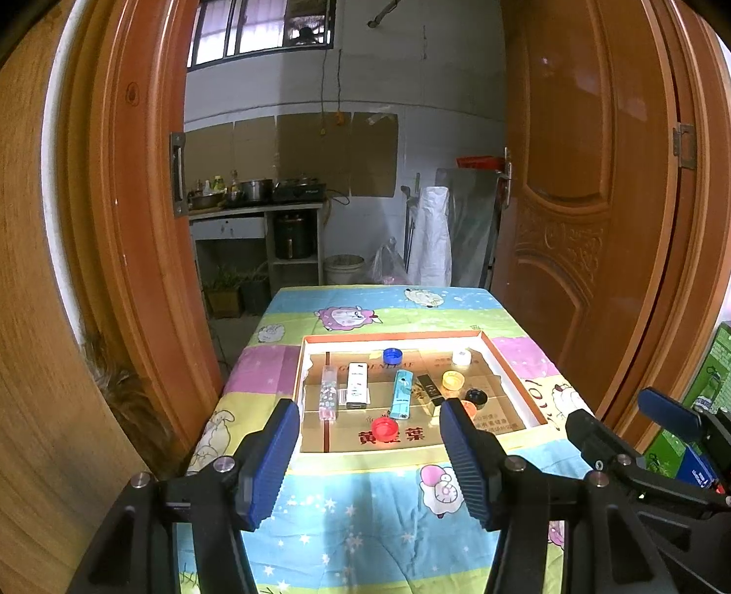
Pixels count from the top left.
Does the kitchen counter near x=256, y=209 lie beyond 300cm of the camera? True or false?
false
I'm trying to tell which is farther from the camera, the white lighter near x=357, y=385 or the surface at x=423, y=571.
the white lighter near x=357, y=385
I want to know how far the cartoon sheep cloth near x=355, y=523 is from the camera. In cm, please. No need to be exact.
22cm
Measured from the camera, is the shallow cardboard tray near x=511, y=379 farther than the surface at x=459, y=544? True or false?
true
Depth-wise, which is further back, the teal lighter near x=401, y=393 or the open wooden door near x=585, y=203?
the open wooden door
